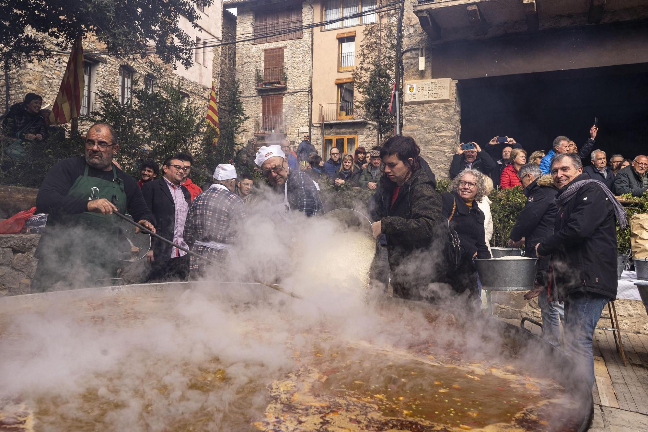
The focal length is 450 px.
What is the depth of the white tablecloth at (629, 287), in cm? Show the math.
Edge pixels: (628, 270), (629, 299)
Physical size ≈ 27.6 cm
Size in the image = √((629 - 628)² + (299 - 270)²) = 29 px
Distance from the camera = focal length · physical size / size in the image = 450 · 27.6 / 29 = 428.3 cm
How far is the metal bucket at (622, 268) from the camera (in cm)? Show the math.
Edge pixels: (620, 253), (620, 279)
Physical size ≈ 22.3 cm
Size in the image = 279 - 253 = 26 px
Distance from the camera = focal length · physical size / size in the image = 450 · 22.3 / 26 = 386.0 cm
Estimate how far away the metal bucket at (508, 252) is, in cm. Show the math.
Edge pixels: (491, 252), (521, 252)
Physical size ≈ 28.7 cm
Size in the image = 521 - 491 = 30 px
Distance from the camera = focal length · physical size / size in the image = 450 · 28.7 / 30 = 430.5 cm
